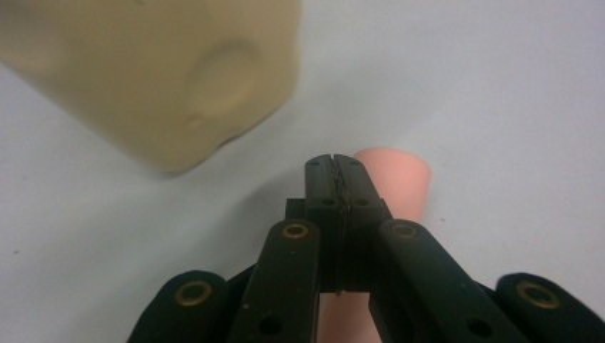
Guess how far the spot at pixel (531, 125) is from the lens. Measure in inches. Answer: 5.7 in, roughly.
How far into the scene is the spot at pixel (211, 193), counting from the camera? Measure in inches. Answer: Looks like 5.2 in.
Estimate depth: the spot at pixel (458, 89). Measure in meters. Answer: Roughly 0.152 m.
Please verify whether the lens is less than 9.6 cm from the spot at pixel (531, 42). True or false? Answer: false
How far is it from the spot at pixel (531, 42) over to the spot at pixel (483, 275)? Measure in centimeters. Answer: Around 12.6 cm.
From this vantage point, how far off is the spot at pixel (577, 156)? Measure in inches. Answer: That's 5.5 in.
